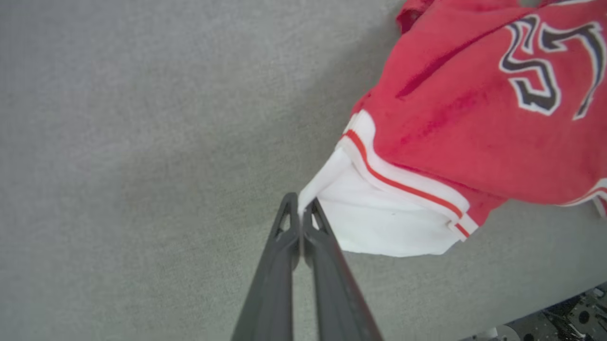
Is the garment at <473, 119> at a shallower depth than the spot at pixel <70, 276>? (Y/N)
Y
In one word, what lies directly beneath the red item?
Surface
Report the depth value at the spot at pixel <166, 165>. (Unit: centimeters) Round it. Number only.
18
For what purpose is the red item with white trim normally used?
Wearing as clothing
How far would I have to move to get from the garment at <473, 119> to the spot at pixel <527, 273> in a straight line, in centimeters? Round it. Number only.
16
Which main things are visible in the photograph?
Red and white garment, gripper jaws, grey surface
